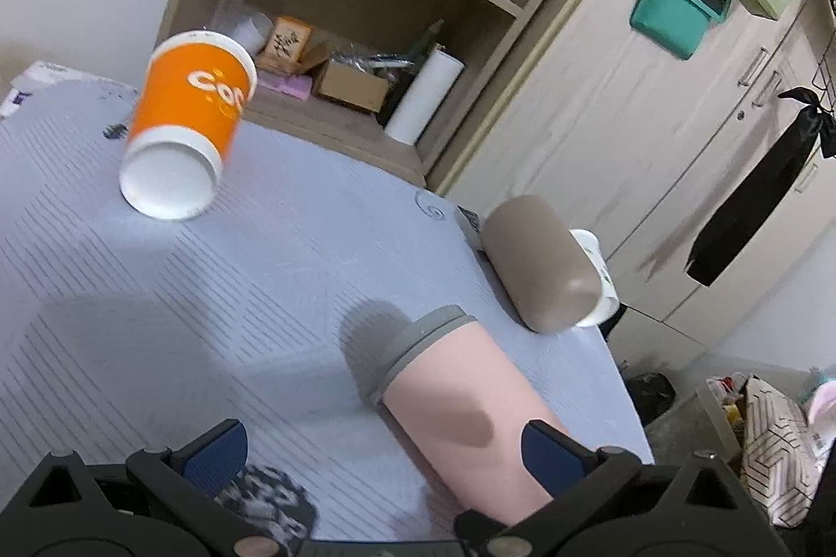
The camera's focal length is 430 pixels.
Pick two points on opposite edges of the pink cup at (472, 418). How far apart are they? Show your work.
Real size ~ 5.9 cm
Edge pixels: (426, 457), (523, 376)
Size in pixels = sqrt((523 - 426)**2 + (457 - 376)**2) = 126 px
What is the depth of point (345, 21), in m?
0.694
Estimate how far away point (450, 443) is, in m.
0.183
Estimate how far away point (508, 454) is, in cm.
17.4
